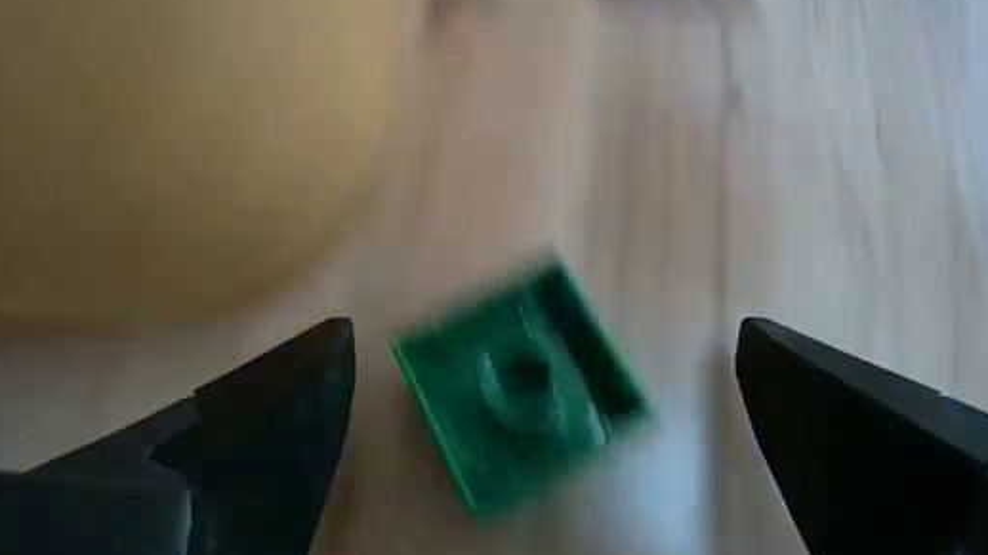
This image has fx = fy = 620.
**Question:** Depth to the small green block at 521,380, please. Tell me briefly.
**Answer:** About 0.10 meters.

